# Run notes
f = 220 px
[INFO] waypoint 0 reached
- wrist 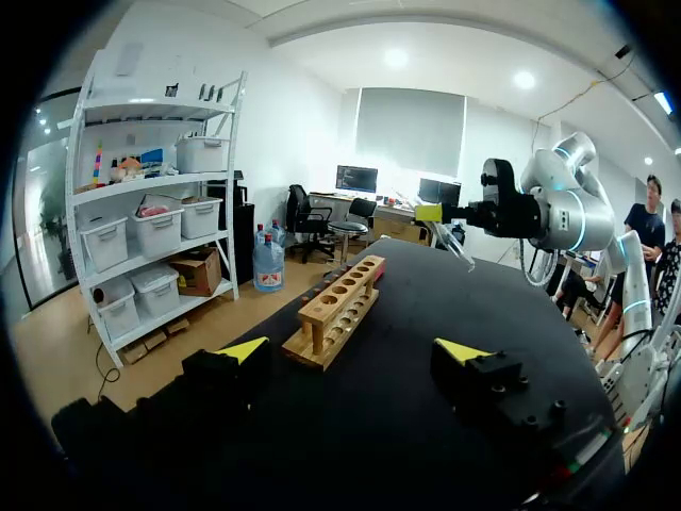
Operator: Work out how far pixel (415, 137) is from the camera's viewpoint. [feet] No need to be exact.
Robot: 8 ft
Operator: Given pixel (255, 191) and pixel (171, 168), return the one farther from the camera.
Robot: pixel (255, 191)
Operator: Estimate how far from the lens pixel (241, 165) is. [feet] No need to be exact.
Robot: 6 ft
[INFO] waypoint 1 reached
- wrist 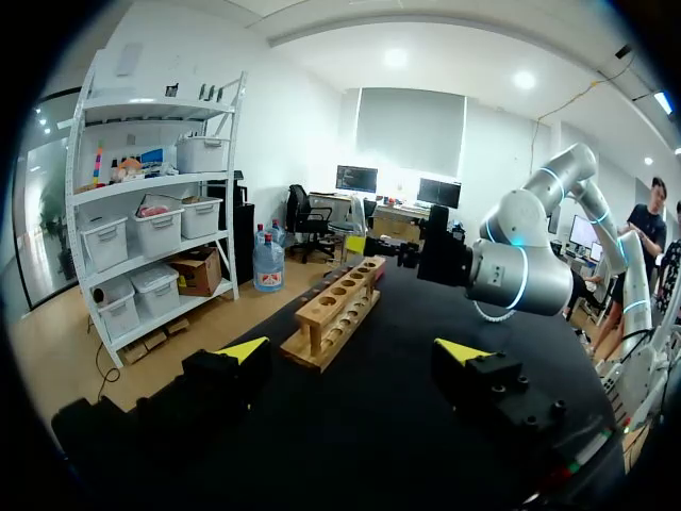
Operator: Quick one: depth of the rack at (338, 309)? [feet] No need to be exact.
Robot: 1 ft
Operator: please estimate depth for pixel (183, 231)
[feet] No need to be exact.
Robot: 4 ft
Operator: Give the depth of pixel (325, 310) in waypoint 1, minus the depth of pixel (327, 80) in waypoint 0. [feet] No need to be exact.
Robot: -7 ft
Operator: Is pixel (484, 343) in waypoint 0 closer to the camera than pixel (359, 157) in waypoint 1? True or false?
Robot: true
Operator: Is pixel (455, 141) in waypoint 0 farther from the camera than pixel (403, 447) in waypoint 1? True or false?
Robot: true
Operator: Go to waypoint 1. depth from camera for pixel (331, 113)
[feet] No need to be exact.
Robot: 9 ft
